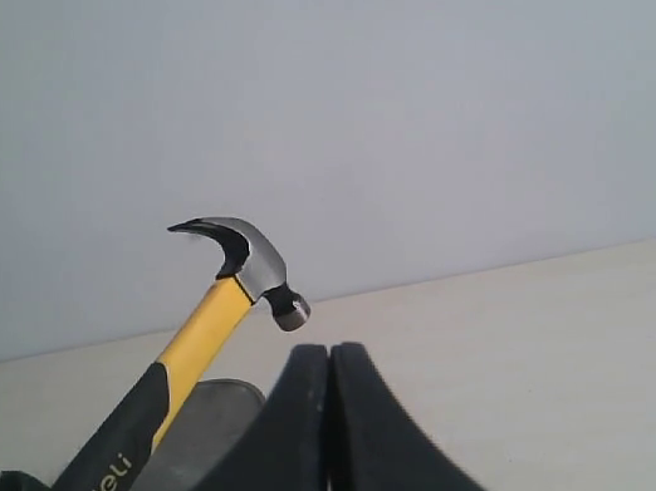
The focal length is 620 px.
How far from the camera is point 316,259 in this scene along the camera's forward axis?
29.27 inches

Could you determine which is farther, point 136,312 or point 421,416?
point 136,312

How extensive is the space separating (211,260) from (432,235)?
281 mm

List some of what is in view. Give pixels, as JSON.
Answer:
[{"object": "hammer", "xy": [205, 330]}]

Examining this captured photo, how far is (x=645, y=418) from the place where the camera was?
0.42 meters

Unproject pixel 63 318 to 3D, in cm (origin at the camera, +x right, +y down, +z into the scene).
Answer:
(-37.8, 10.4, 89.4)

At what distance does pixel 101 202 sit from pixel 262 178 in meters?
0.22

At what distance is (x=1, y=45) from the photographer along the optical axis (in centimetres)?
70.6

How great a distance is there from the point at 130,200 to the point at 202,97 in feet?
0.58

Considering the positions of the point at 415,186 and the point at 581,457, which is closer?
the point at 581,457

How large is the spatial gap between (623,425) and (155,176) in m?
0.55

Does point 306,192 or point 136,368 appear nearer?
point 306,192

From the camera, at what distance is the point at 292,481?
0.239 ft

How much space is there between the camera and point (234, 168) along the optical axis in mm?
711

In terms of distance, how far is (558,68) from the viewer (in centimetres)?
57.7

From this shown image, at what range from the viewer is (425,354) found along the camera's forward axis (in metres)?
0.58

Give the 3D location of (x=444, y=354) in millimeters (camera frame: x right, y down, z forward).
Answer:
(106, 99, 572)

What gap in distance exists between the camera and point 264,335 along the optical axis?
73.4cm
